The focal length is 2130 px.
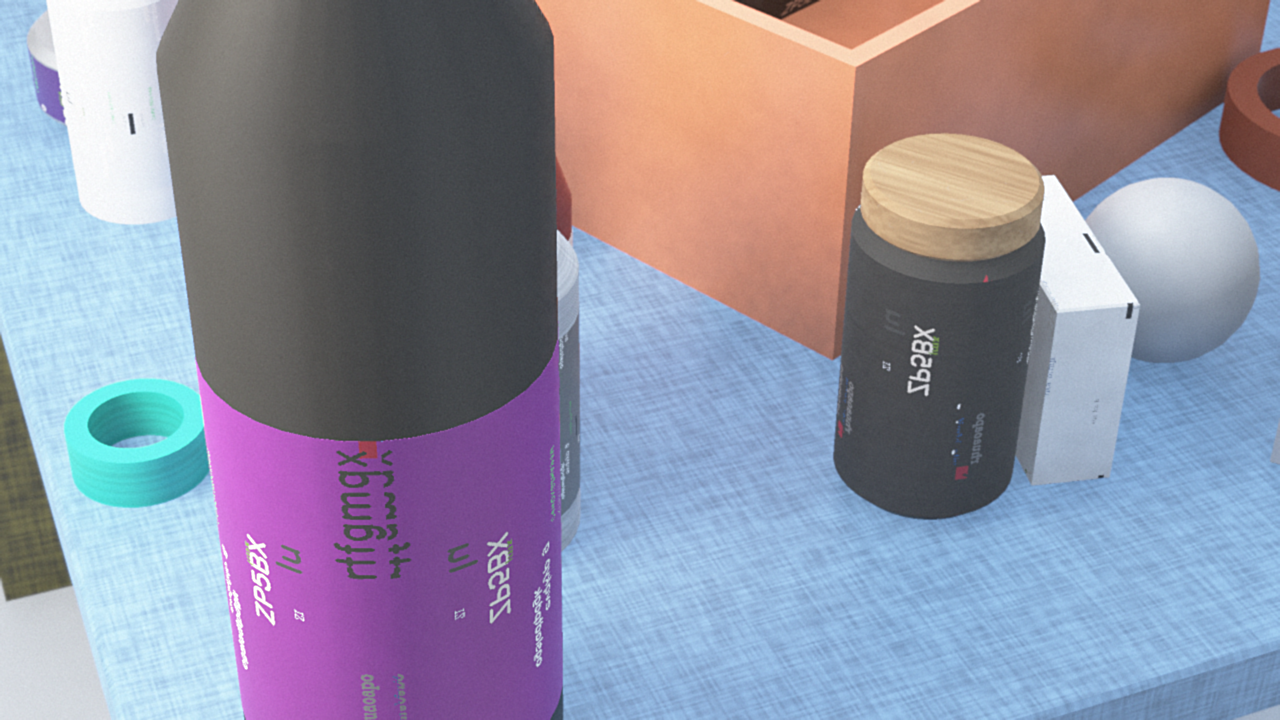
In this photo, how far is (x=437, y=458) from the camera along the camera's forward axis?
0.491m

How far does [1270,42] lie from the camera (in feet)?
3.254

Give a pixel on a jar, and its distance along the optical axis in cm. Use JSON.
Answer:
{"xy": [938, 324], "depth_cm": 65.4}

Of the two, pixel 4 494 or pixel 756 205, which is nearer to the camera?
pixel 756 205

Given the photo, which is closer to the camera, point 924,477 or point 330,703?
point 330,703

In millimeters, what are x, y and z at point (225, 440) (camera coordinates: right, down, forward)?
(-98, 19, 504)

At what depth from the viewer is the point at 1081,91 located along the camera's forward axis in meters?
0.838

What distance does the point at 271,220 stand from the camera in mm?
453

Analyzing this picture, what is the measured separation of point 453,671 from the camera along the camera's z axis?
531 mm

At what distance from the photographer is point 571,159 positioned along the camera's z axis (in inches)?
32.93

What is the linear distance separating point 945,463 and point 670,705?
124 millimetres

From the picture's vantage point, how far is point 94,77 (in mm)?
814

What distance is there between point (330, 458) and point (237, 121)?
86mm

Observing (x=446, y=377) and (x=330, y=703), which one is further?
(x=330, y=703)

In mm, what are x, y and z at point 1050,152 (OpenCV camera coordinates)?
(161, -82, 840)

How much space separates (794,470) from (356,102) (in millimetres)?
322

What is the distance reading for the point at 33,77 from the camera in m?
0.916

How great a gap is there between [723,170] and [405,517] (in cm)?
31.0
